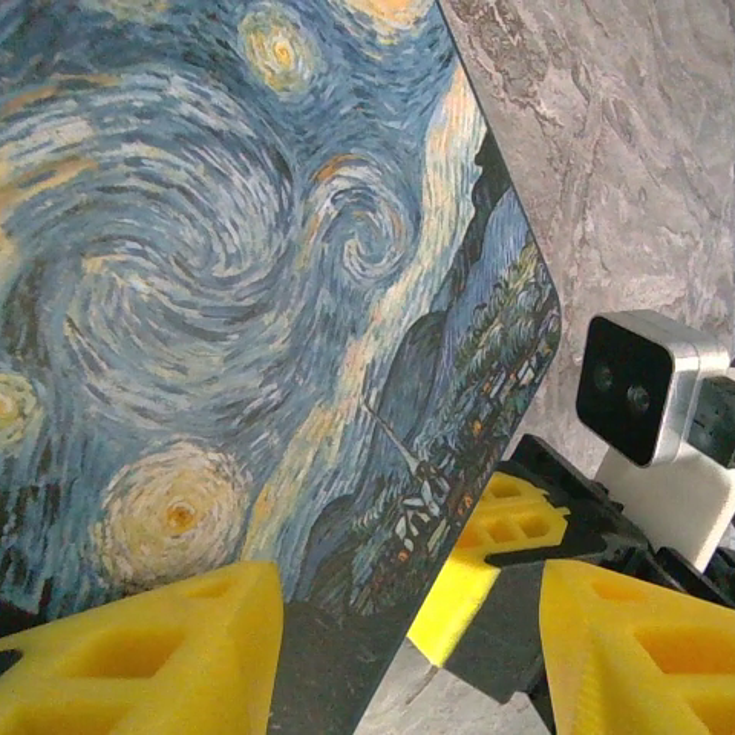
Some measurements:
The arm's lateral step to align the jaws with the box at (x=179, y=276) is 3.4 centimeters left.
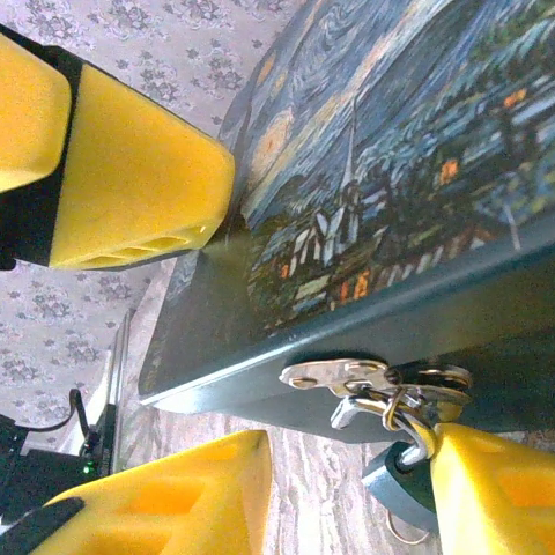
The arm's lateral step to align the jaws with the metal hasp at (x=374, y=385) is 0.4 centimeters right.
